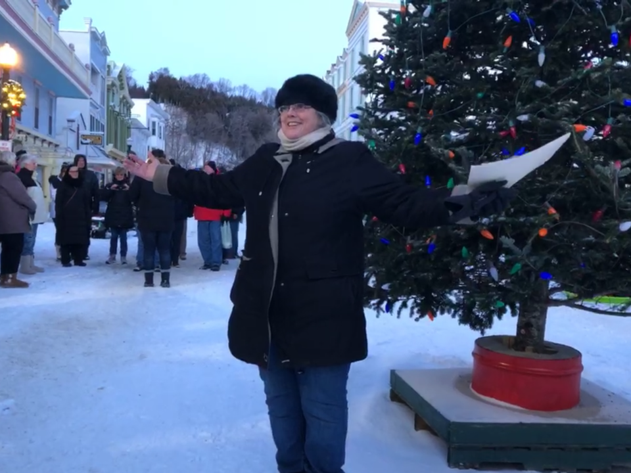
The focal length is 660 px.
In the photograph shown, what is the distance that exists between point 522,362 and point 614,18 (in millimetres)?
1928

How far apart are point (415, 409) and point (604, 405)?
3.53ft

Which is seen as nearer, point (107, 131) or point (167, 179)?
point (167, 179)

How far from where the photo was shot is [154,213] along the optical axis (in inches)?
361

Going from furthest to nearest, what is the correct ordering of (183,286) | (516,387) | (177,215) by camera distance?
(177,215)
(183,286)
(516,387)

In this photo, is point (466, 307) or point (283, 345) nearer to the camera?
point (283, 345)

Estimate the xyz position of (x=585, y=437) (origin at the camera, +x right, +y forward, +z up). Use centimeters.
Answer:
(142, 355, -106)

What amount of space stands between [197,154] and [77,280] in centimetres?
5242

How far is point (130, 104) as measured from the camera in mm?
53091

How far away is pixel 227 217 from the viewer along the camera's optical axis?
11680 millimetres

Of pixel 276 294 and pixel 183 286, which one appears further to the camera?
pixel 183 286

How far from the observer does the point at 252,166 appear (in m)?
3.04

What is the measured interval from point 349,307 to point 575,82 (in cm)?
183

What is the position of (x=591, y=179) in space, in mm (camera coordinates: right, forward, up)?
(1383, 3391, 285)

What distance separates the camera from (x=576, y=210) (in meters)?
3.62

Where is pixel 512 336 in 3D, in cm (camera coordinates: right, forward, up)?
(125, 427, -64)

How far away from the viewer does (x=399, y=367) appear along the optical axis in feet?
18.0

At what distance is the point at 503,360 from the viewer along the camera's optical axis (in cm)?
384

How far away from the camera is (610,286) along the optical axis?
11.7ft

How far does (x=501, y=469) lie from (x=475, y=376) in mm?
605

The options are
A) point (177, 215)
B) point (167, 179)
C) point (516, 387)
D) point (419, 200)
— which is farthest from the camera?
point (177, 215)

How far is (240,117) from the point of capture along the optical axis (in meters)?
64.3

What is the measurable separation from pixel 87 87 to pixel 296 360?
28600 mm
